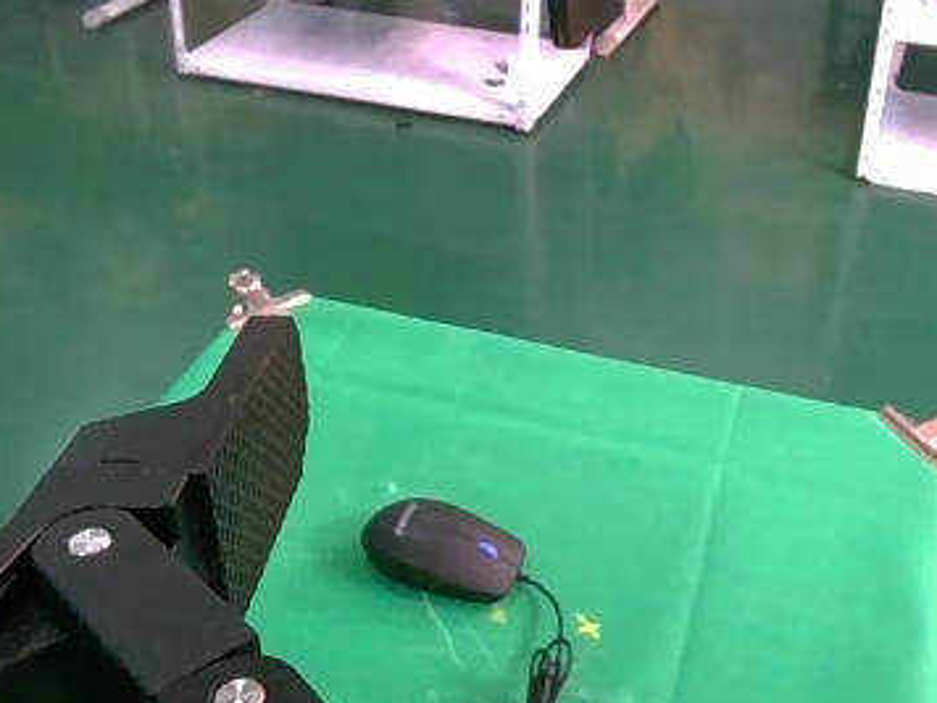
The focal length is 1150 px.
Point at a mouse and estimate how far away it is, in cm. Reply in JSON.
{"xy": [435, 546], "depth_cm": 71.3}
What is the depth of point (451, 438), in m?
0.849
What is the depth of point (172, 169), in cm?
246.9
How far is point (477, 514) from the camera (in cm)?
78.3
